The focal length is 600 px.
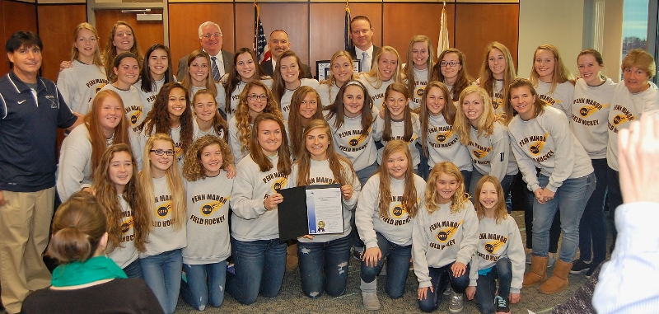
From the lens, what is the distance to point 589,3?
9453 millimetres

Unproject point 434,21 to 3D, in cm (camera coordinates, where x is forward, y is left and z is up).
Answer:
(1040, -183, 235)

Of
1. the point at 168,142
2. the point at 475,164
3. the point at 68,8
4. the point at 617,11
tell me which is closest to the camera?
the point at 168,142

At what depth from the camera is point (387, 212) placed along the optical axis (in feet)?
15.6

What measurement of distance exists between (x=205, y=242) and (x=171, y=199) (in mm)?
444

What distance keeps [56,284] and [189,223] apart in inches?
96.8

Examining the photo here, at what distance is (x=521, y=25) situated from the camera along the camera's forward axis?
33.6 ft

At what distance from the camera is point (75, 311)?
6.69ft

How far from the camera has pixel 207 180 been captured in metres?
4.64

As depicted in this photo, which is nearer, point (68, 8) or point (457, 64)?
point (457, 64)

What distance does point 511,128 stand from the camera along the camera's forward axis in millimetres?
4980

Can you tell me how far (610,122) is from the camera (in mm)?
4984

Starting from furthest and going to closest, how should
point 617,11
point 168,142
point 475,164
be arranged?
point 617,11, point 475,164, point 168,142

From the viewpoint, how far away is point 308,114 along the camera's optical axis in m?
5.25

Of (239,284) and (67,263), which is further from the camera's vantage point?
(239,284)

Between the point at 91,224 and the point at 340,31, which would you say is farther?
the point at 340,31

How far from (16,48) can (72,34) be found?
6.32 m

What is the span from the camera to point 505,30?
1045cm

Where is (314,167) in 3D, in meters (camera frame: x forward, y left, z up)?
(4.82, 0.12, -0.09)

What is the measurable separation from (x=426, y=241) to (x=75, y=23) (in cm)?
795

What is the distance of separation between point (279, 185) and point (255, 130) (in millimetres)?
479

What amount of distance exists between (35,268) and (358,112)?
2.93 metres

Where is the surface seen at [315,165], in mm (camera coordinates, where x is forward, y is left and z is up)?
(4824, 110, -67)
